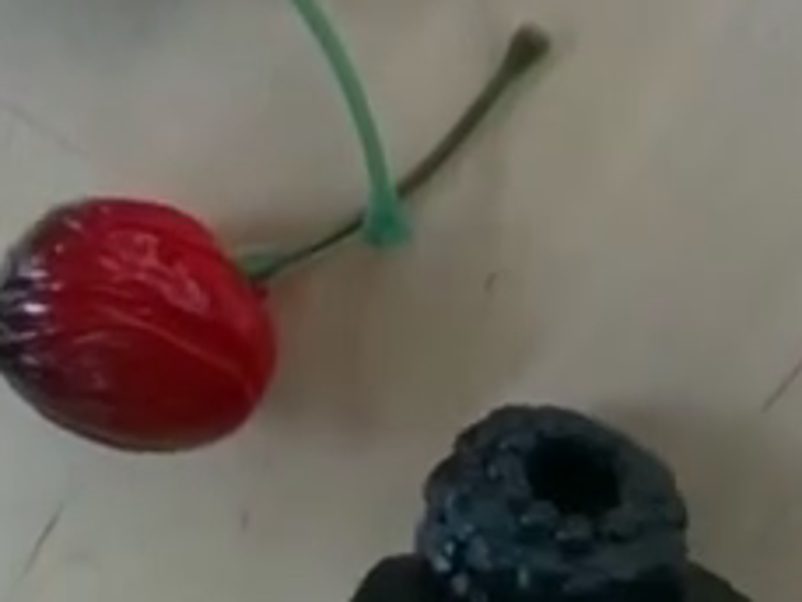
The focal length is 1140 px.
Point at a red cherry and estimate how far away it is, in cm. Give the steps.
Location: (131, 330)
Endpoints: (33, 229), (233, 429)
Size in the image = sqrt((233 - 33)^2 + (429 - 229)^2) = 283 px
Real size: about 2.6 cm
Depth = focal length * real size / size in the image = 1140 * 2.6 / 283 = 10.5 cm
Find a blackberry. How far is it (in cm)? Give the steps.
Location: (551, 533)
Endpoints: (434, 584), (676, 491)
Size in the image = sqrt((676 - 434)^2 + (584 - 491)^2) = 259 px
Real size: about 2.3 cm
Depth = focal length * real size / size in the image = 1140 * 2.3 / 259 = 10.1 cm
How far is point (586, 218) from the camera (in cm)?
11.8
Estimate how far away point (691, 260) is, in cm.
11.7
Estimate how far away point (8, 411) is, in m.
0.128
